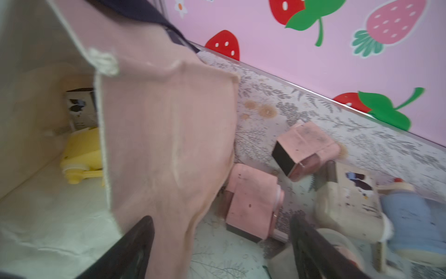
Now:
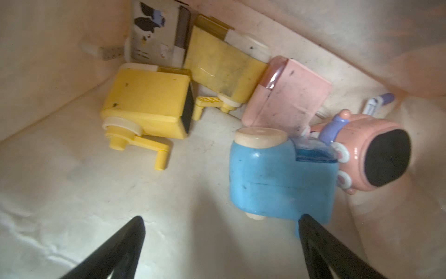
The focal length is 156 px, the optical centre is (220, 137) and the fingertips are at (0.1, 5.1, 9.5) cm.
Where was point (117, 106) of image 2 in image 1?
[67, 157]
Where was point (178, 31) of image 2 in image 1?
[94, 104]
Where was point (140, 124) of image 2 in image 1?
[86, 163]
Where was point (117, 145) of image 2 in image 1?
[74, 180]
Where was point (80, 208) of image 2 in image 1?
[55, 222]
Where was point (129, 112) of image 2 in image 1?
[75, 157]
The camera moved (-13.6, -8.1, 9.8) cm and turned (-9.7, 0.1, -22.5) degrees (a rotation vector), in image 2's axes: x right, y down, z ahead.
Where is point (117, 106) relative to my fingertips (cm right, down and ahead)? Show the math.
Same point in image 1: (67, 157)
Lens distortion: small
Without the rotation = (67, 157) rotated by (9.7, -0.1, 22.5) degrees = (72, 69)
Parallax in x = 72 - 117 = -45 px
Pixels from centre = 72 - 220 = -148 px
Depth = (focal length × move right - pixels from centre × move ahead) / parallax = (156 × (-13.6) - (-148) × 9.8) / (-45) = (-2121.6 - (-1450.4)) / (-45) = -671.2 / (-45) = 14.9 cm
Right of the camera ≈ -9.8 cm
Down from the camera ≈ -2.7 cm
From the fingertips = (right, down, depth) - fingertips = (-9.8, -2.7, 14.9) - (0.1, 5.1, 9.5) = (-9.9, -7.8, 5.4) cm
Would the fingertips close on that exact spot? no
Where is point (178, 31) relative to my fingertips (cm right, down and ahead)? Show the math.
Same point in image 1: (94, 104)
Lens distortion: small
Without the rotation = (94, 104) rotated by (9.7, -0.1, 22.5) degrees = (113, 25)
Parallax in x = 113 - 178 = -65 px
Pixels from centre = 113 - 220 = -107 px
Depth = (focal length × move right - pixels from centre × move ahead) / parallax = (156 × (-13.6) - (-107) × 9.8) / (-65) = (-2121.6 - (-1048.6)) / (-65) = -1073 / (-65) = 16.5 cm
Right of the camera ≈ -4.5 cm
Down from the camera ≈ -10.5 cm
From the fingertips = (right, down, depth) - fingertips = (-4.5, -10.5, 16.5) - (0.1, 5.1, 9.5) = (-4.6, -15.6, 7.0) cm
Would the fingertips close on that exact spot? no
